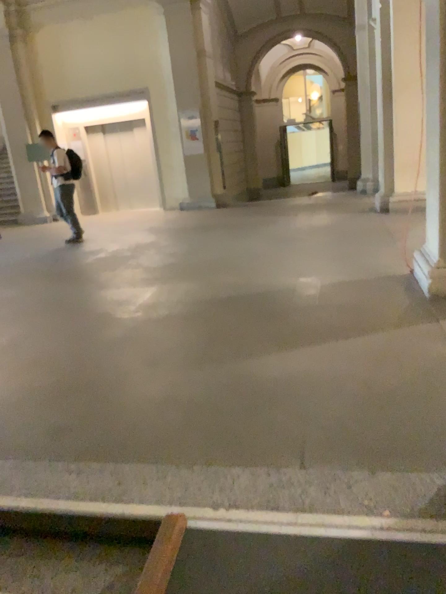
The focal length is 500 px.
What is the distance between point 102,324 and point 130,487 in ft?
7.13

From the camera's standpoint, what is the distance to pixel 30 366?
3326 mm

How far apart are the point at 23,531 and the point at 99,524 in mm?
327

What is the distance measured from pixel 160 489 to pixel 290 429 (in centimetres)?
65

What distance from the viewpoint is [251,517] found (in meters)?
1.74

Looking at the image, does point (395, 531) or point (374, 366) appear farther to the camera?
point (374, 366)

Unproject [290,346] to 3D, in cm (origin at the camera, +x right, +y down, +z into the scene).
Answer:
(44, 36, 319)

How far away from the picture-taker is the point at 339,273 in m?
4.63

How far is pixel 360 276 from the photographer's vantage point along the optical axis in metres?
4.48

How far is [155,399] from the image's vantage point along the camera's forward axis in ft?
8.87

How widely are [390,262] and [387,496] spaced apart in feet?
11.0

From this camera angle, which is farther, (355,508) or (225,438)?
(225,438)

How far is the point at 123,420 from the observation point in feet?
8.28

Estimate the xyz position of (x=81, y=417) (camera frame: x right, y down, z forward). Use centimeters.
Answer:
(-74, 67, 260)

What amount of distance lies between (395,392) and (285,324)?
1189mm

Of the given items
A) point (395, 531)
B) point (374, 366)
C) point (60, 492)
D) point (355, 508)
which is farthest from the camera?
point (374, 366)

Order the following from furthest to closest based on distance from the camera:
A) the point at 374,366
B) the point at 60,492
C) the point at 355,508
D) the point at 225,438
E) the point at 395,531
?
the point at 374,366
the point at 225,438
the point at 60,492
the point at 355,508
the point at 395,531

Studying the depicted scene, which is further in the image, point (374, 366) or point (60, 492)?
point (374, 366)

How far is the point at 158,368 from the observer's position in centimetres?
309

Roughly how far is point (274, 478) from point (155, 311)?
96.9 inches

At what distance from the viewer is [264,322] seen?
3652 millimetres

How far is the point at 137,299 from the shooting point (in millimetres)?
4617

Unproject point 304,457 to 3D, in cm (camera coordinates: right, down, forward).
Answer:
(34, 69, 206)
